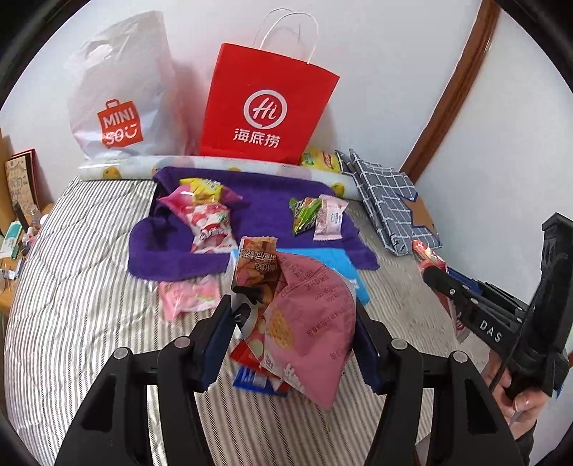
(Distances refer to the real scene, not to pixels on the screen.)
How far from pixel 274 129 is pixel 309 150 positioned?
16.8cm

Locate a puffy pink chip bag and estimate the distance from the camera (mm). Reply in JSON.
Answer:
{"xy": [304, 322], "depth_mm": 90}

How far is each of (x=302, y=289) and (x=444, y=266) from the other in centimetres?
16.7

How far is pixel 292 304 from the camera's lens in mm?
93

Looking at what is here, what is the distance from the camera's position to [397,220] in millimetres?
492

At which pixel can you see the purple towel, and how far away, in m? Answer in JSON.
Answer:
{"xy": [264, 214], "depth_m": 0.382}

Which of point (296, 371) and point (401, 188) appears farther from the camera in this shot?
point (401, 188)

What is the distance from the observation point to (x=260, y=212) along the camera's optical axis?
383mm

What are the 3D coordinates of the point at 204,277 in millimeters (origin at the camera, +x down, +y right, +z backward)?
(42, -111, -263)

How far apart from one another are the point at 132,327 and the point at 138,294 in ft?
0.140

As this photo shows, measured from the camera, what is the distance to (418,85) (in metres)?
0.468

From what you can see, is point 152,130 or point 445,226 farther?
point 445,226

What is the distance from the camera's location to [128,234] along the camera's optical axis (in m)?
0.258

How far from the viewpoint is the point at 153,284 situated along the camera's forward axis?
0.228m

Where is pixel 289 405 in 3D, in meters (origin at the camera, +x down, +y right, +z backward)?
(0.168, -0.002, -0.185)

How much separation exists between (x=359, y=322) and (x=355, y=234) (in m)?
0.299

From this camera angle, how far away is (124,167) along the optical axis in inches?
11.83

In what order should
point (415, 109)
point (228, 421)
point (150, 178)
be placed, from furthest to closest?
point (415, 109), point (150, 178), point (228, 421)

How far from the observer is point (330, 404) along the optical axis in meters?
0.075
